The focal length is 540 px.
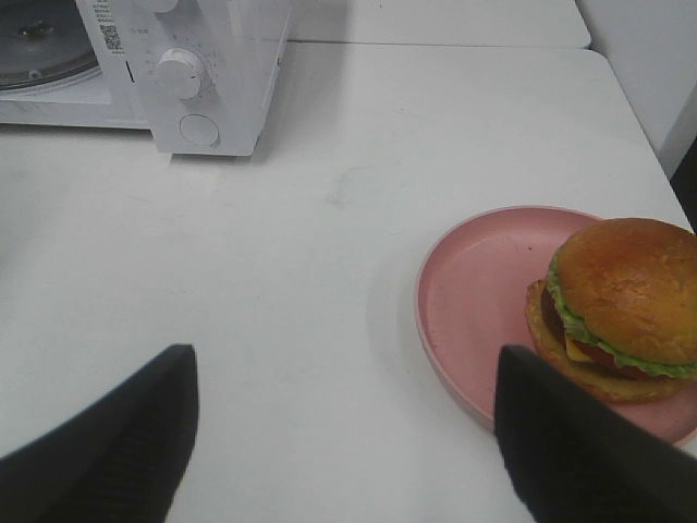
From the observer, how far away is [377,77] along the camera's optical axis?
64.7 centimetres

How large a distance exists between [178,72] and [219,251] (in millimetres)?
148

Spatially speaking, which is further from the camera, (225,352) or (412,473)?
(225,352)

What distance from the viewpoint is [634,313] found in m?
0.31

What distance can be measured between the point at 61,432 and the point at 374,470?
0.951 ft

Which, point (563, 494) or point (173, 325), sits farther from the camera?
point (173, 325)

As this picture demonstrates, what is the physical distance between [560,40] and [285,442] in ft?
2.00

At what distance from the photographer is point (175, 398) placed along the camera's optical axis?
0.10 meters

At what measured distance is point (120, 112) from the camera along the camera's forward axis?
51.5 centimetres

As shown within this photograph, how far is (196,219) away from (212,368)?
0.15 meters

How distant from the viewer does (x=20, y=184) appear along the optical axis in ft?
1.70

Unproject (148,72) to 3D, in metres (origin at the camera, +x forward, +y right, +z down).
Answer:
(0.460, -0.168, -0.141)

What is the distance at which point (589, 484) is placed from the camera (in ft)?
0.27

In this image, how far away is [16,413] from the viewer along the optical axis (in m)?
0.36

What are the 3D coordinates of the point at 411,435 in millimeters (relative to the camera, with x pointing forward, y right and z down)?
(353, 41, 126)

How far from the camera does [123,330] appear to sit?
0.41 metres

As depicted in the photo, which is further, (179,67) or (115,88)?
(115,88)

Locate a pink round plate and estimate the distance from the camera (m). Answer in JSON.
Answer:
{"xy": [479, 295], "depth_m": 0.420}

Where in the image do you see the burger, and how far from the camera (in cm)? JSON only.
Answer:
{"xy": [623, 306], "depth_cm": 31.5}
